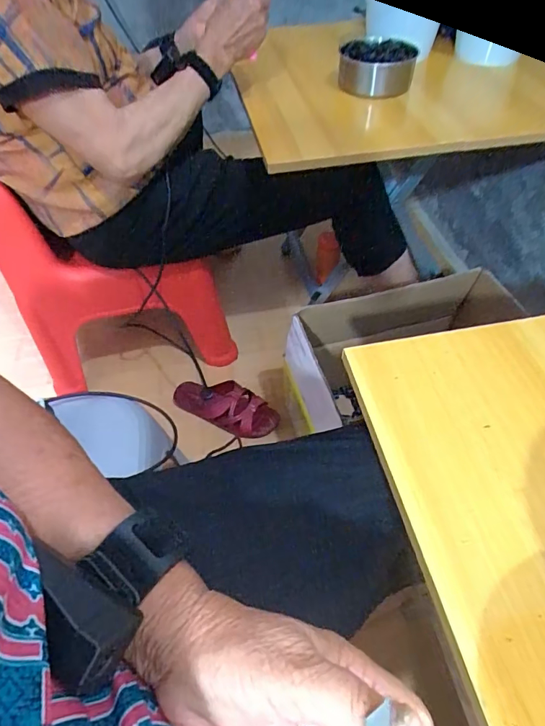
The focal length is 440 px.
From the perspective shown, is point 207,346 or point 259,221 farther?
point 207,346

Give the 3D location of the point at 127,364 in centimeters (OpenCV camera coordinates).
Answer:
(-33.6, 0.4, 103.3)

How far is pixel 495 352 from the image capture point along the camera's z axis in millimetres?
400

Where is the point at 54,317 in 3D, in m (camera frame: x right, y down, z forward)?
(-0.413, -0.085, 0.841)

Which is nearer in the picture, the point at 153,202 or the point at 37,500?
the point at 37,500

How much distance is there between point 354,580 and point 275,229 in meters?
0.720

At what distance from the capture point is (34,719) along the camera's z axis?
5.83 inches

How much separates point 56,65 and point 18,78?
0.150 ft

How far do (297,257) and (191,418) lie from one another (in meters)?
0.630

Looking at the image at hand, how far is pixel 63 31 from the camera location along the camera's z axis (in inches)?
19.65

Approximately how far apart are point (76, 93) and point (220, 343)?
0.568 meters

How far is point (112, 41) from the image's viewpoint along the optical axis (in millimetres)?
594

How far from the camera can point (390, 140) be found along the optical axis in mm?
872

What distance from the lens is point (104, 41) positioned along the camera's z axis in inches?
23.46

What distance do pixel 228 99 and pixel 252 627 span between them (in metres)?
1.560

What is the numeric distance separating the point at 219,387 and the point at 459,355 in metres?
0.636

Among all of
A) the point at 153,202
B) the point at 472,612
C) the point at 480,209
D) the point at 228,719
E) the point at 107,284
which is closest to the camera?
the point at 228,719

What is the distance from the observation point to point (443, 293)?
2.625 ft

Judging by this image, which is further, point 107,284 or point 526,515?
point 107,284

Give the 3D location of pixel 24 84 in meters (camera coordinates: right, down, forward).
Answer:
(-0.280, -0.314, 0.500)

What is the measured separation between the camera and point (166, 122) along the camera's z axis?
634 millimetres

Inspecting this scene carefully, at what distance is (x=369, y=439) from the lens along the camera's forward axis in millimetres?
356

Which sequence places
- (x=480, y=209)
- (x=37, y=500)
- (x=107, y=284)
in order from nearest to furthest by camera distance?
(x=37, y=500), (x=107, y=284), (x=480, y=209)
